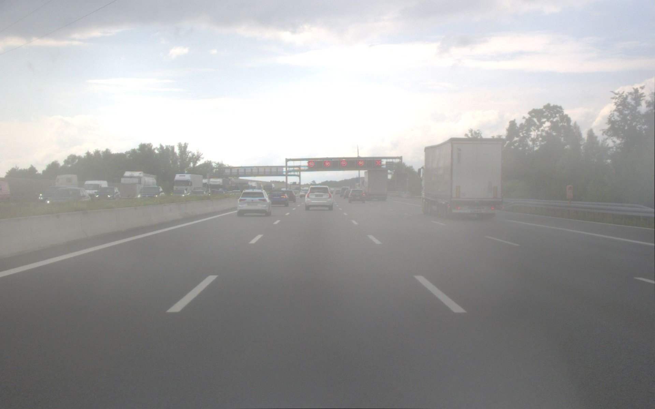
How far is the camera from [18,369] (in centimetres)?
975

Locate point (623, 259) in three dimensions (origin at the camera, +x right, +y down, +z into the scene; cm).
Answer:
(652, 128, 2557)

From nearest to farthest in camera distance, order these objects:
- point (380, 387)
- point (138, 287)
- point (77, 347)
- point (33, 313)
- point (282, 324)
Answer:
1. point (380, 387)
2. point (77, 347)
3. point (282, 324)
4. point (33, 313)
5. point (138, 287)

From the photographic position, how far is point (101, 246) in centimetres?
2848

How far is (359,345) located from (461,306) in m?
4.04

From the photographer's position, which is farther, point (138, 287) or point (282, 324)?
point (138, 287)

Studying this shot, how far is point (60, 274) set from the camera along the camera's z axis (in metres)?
20.1

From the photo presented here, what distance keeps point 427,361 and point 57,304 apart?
6.37 meters

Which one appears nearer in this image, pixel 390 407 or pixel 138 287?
pixel 390 407

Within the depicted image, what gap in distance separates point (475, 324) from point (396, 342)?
182cm

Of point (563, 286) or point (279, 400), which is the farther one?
point (563, 286)

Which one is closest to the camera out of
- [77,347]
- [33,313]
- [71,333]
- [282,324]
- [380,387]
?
[380,387]

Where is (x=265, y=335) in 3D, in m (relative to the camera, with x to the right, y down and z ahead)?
(-0.61, 1.37, 11.92)

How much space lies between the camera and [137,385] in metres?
8.94

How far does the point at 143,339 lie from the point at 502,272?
409 inches

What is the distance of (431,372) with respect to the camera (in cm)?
959

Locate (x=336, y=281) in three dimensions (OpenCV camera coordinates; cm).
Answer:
(17, 130, 1885)

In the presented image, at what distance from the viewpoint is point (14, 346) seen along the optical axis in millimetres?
11207

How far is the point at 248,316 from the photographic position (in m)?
13.6

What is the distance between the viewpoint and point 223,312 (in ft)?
46.6

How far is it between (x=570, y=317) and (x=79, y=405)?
7.44 m

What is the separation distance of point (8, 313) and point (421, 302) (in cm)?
532

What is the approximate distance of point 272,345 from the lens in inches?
444
